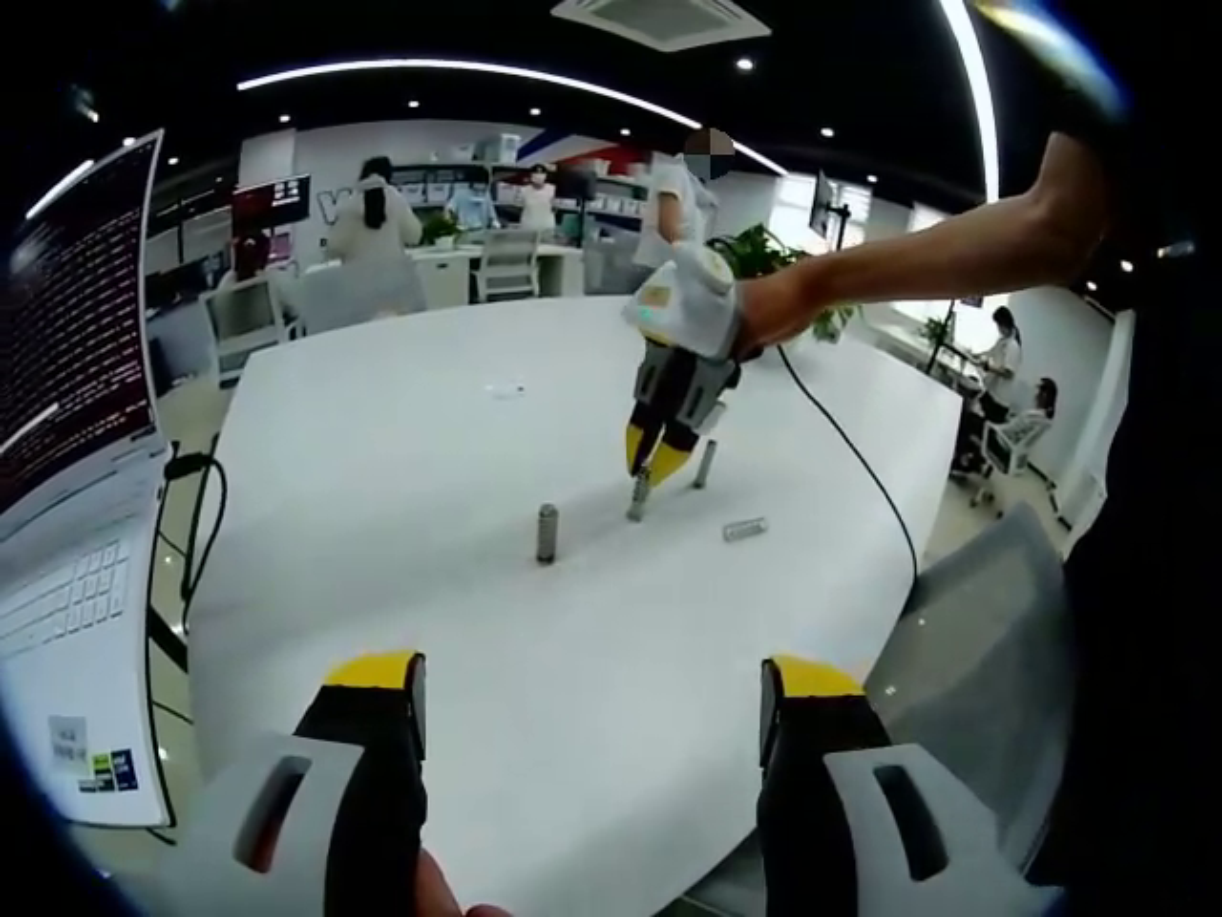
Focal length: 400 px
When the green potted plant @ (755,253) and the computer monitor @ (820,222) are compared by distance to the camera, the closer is the green potted plant.
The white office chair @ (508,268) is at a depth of 278.3 cm.
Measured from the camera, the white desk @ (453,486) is 40.2 cm away.
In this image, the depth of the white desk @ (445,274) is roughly 250.7 cm.
